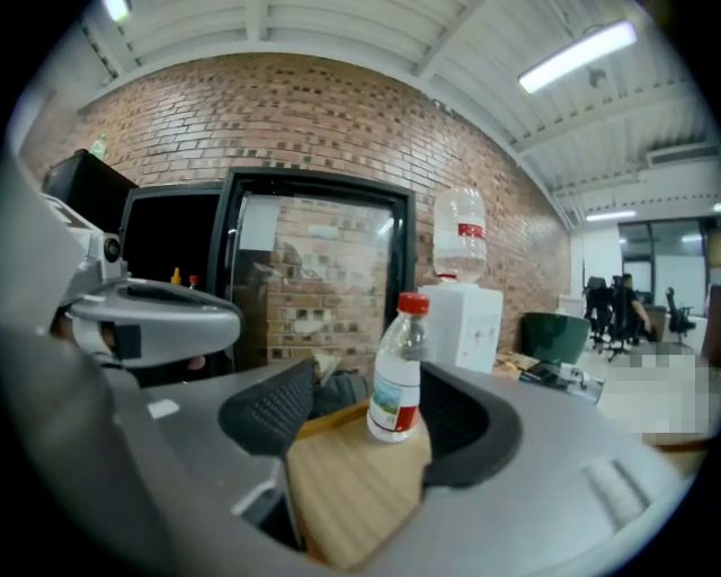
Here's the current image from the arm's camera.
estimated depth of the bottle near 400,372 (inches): 5.8
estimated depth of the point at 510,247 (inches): 47.7
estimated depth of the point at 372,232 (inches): 13.1
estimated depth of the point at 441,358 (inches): 23.9
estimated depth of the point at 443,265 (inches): 27.6
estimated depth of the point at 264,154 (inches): 24.3
